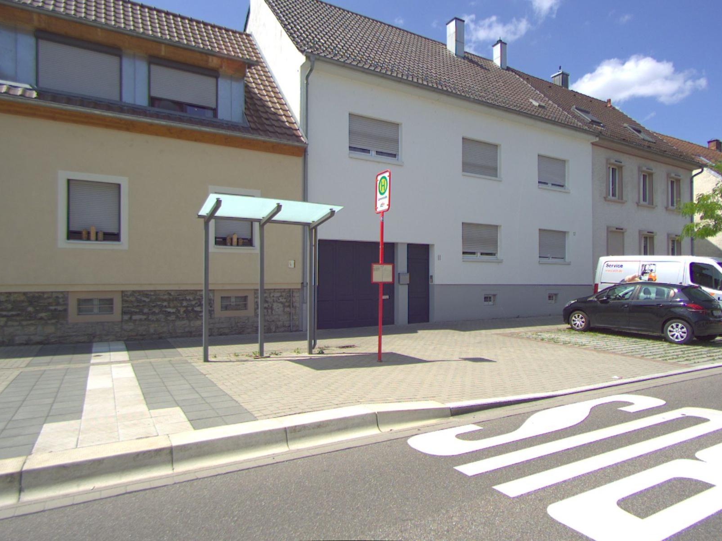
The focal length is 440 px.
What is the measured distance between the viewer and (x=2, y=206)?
896cm

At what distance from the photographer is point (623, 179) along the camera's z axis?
20.8 meters

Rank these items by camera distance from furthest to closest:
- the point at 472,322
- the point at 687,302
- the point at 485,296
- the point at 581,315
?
the point at 485,296
the point at 472,322
the point at 581,315
the point at 687,302

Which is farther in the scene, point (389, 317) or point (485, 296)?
point (485, 296)

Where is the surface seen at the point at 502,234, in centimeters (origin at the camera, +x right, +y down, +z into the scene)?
(522, -128, 1657)

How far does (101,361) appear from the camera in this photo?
822 centimetres

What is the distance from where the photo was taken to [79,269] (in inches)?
379

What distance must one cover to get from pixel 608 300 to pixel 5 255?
1465cm

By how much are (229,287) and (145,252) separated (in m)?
2.10

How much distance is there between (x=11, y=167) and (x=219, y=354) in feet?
18.6

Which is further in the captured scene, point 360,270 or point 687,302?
point 360,270

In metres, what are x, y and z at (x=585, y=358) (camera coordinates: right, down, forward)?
(4.49, 1.69, 8.91)

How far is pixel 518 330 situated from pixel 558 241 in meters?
7.02

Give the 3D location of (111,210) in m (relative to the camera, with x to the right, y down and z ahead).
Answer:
(-5.74, -1.32, 10.15)

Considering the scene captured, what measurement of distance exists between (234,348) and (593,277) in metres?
12.6

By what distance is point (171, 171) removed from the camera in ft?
34.8

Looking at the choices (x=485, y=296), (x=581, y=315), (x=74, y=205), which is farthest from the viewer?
(x=485, y=296)

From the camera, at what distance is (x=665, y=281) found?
45.0ft

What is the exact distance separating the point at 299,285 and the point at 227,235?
2326 millimetres

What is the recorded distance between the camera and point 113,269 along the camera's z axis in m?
9.95

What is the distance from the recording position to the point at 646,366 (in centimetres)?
824

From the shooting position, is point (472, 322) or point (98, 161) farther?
point (472, 322)

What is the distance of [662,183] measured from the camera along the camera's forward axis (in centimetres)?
2259
